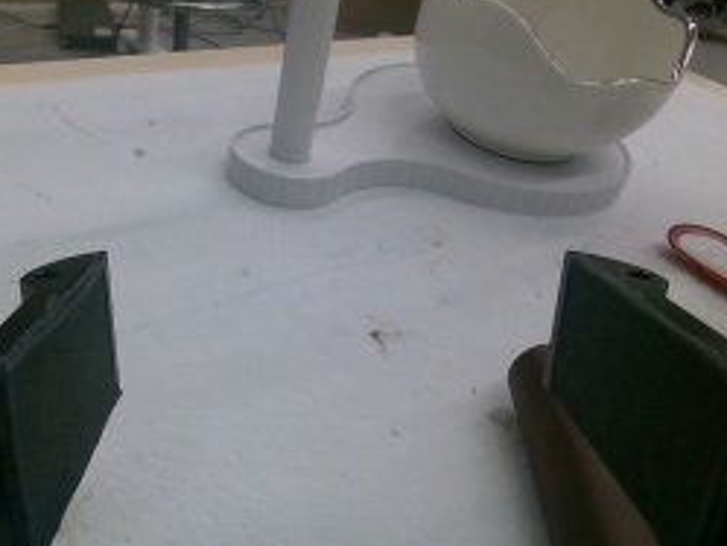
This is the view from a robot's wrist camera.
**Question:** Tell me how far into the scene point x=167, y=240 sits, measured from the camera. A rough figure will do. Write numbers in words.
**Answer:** Twenty-six centimetres

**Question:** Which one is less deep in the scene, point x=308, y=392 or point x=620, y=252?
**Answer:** Point x=308, y=392

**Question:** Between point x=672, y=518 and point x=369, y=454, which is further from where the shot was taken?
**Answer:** Point x=369, y=454

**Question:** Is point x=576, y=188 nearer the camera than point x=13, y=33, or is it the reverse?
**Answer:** Point x=576, y=188

